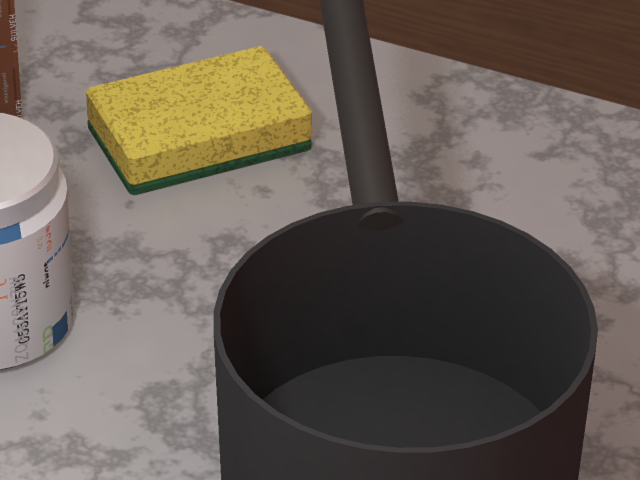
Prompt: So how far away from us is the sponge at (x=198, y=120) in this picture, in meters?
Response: The sponge at (x=198, y=120) appears at a camera distance of 1.42 m.

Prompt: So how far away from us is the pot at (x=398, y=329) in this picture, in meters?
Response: The pot at (x=398, y=329) appears at a camera distance of 1.30 m.

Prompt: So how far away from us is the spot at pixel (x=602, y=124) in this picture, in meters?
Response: The spot at pixel (x=602, y=124) appears at a camera distance of 1.47 m.

